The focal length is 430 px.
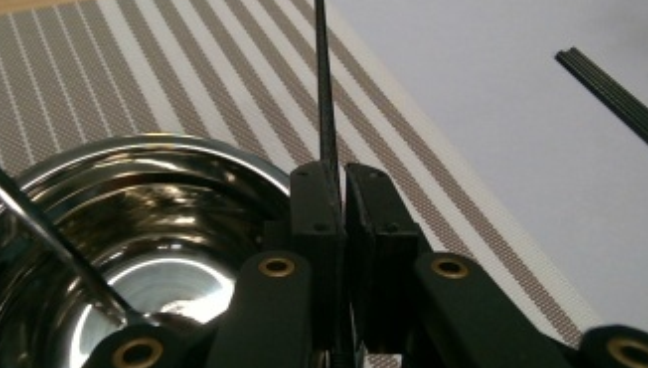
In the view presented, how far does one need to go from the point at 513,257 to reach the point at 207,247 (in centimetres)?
15.8

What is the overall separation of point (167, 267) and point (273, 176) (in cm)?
6.4

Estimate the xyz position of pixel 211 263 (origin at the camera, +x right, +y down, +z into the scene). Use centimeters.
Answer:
(-4.9, 3.5, 18.6)

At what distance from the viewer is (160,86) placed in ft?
0.80

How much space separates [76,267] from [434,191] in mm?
179

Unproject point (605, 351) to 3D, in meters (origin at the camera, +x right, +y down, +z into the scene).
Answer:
(0.036, 0.022, 0.058)

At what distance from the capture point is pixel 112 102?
231 mm

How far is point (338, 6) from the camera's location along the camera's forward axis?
0.32 meters

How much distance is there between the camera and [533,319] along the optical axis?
217 mm

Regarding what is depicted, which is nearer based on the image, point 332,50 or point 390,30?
point 332,50

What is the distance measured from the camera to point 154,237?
7.16 inches

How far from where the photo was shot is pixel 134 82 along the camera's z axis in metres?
0.24

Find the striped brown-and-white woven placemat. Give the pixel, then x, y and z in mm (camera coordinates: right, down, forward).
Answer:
(165, 56), at (-96, -78, 256)

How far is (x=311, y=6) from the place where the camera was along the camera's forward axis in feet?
1.01

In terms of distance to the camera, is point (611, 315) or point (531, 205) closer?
point (611, 315)

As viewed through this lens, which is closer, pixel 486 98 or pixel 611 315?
pixel 611 315

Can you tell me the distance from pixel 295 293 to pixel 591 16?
422mm

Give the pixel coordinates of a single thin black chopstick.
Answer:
(324, 94)

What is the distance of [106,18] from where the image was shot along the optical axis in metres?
0.26
